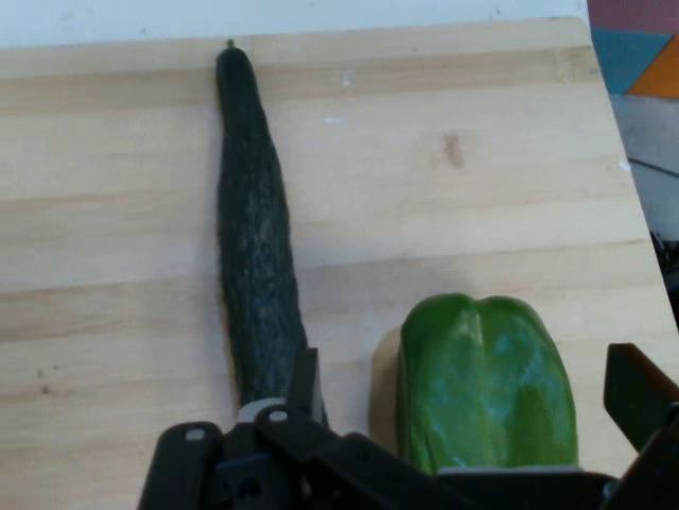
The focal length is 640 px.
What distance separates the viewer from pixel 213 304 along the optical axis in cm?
31.1

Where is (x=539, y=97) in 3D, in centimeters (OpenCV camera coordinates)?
(11.2, -8.8, 36.2)

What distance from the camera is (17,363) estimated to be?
0.296 m

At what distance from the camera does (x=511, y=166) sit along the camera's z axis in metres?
0.346

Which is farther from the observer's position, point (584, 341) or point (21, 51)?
point (21, 51)

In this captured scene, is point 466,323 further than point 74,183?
No

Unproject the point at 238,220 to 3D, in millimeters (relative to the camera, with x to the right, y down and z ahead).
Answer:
(-46, -15, 290)

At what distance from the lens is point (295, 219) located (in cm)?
32.8

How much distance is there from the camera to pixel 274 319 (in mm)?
275

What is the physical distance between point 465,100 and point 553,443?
0.642 feet

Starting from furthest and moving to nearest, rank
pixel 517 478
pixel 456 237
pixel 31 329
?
pixel 456 237 > pixel 31 329 > pixel 517 478

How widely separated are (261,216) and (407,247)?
0.263ft

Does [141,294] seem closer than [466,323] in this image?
No

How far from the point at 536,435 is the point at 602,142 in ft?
0.612

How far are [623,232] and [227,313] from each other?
0.684 ft

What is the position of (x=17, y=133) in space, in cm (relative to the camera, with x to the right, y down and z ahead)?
(-16.6, -6.2, 33.4)

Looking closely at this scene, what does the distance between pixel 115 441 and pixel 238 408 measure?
0.181ft

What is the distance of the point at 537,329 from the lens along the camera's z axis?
0.257 metres

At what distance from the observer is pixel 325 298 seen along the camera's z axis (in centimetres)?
31.5

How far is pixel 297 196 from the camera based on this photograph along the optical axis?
0.332 meters

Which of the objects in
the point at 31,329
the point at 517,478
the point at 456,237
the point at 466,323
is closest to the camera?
the point at 517,478

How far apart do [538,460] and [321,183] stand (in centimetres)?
17.1

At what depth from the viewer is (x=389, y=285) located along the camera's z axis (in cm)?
32.0
